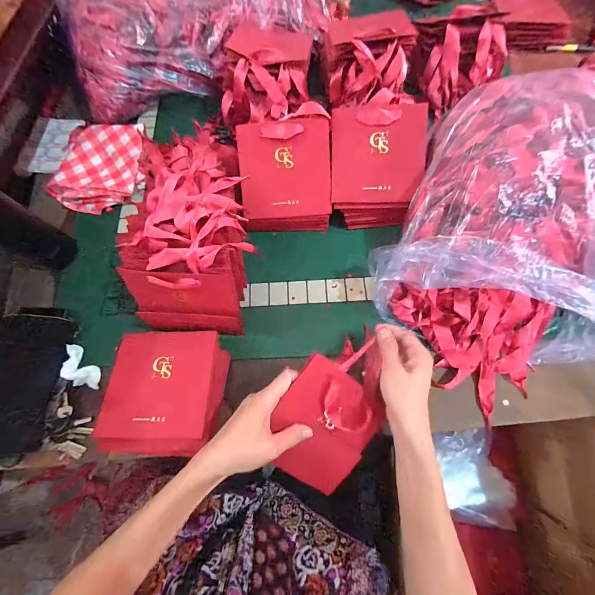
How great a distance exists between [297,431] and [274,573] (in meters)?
0.200

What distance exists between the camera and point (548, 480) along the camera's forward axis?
0.624m

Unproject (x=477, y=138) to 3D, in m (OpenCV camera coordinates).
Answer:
(0.228, -0.202, 0.389)

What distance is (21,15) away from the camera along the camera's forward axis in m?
0.485

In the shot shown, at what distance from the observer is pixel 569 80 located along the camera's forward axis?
0.416m

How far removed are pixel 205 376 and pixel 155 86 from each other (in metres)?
0.551

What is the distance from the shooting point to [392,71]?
511mm

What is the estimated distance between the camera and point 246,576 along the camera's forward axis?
37.8cm

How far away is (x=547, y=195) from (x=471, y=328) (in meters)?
0.177

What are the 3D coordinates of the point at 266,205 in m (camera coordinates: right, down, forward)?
(-0.049, -0.148, 0.490)

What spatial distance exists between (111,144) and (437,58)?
62.3 cm

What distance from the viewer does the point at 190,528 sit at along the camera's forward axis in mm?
425

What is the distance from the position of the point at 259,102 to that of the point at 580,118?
457mm

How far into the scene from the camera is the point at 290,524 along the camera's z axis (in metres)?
0.454

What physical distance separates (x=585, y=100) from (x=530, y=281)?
10.54 inches

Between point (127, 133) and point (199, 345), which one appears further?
point (127, 133)

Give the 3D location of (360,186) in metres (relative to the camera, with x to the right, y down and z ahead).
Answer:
(0.096, -0.171, 0.471)

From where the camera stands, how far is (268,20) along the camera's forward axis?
568 millimetres

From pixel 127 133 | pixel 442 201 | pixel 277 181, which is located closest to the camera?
pixel 442 201

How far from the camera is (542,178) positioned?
0.356 metres

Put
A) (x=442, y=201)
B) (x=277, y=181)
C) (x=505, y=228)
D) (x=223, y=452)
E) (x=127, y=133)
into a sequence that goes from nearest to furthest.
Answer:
(x=223, y=452) → (x=505, y=228) → (x=442, y=201) → (x=277, y=181) → (x=127, y=133)

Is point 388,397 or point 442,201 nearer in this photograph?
point 388,397
